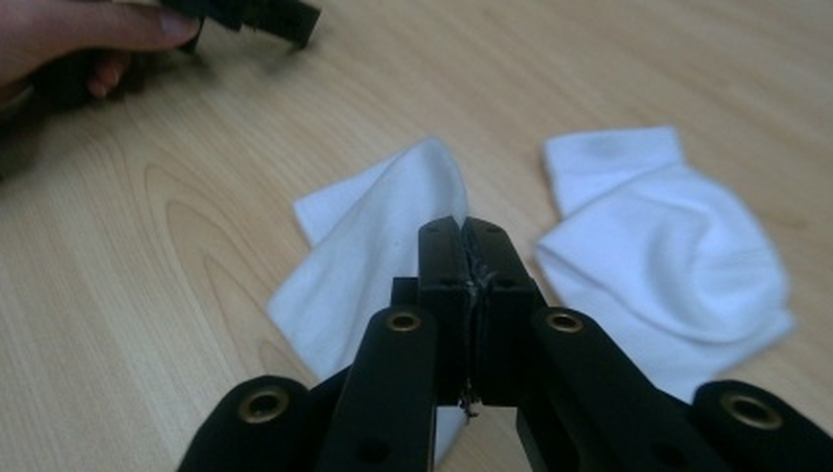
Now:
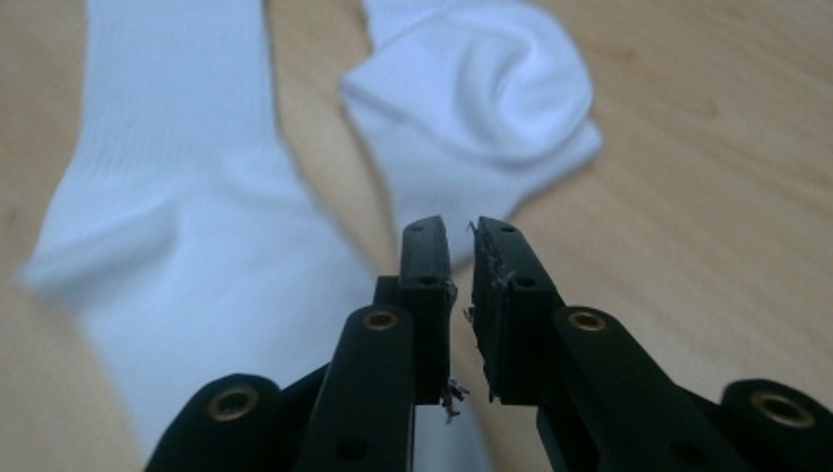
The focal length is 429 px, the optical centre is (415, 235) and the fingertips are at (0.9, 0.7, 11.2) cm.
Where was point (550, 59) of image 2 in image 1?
[735, 238]
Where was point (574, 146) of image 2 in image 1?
[767, 330]
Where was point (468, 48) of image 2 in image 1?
[659, 226]
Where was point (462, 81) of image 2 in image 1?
[656, 258]
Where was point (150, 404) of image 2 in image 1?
out of view
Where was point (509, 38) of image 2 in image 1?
[694, 215]
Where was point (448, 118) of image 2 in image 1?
[643, 292]
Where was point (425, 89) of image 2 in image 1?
[618, 260]
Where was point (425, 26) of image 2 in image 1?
[612, 197]
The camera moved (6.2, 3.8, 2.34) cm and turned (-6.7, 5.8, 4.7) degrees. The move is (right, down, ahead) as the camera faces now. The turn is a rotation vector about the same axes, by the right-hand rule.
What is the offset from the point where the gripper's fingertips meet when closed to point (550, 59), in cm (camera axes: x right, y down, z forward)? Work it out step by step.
Same point in image 1: (735, 238)
Lens distortion: small
With the camera's turn undone = (735, 238) rotated by (6.7, -5.8, -4.7) degrees = (672, 166)
Shift in x = 672 - 550 = 122 px
Pixels from centre = 672 - 415 = 257 px
Depth = (focal length × move right - pixels from centre × move ahead) / shift = (429 × 6.2 - 257 × 2.34) / 122 = (2659.8 - 601.38) / 122 = 2058.42 / 122 = 16.9 cm
Right of the camera = (x - centre x) × depth / focal length = (550 - 415) × 16.9 / 429 = 5.3 cm
Down from the camera = (y - centre y) × depth / focal length = (59 - 235) × 16.9 / 429 = -6.9 cm
Offset = (right, down, depth) - fingertips = (5.3, -6.9, 16.9) - (0.9, 0.7, 11.2) = (4.4, -7.6, 5.7) cm
Is that point where the fingertips would close? no
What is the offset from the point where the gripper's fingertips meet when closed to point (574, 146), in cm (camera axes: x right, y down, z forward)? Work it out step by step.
Same point in image 1: (767, 330)
Lens distortion: small
With the camera's turn undone = (767, 330) rotated by (6.7, -5.8, -4.7) degrees = (699, 249)
Shift in x = 699 - 574 = 125 px
Pixels from centre = 699 - 415 = 284 px
Depth = (focal length × move right - pixels from centre × move ahead) / shift = (429 × 6.2 - 284 × 2.34) / 125 = (2659.8 - 664.56) / 125 = 1995.24 / 125 = 16.0 cm
Right of the camera = (x - centre x) × depth / focal length = (574 - 415) × 16.0 / 429 = 5.9 cm
Down from the camera = (y - centre y) × depth / focal length = (146 - 235) × 16.0 / 429 = -3.3 cm
Offset = (right, down, depth) - fingertips = (5.9, -3.3, 16.0) - (0.9, 0.7, 11.2) = (5.0, -4.0, 4.8) cm
Is that point where the fingertips would close? no
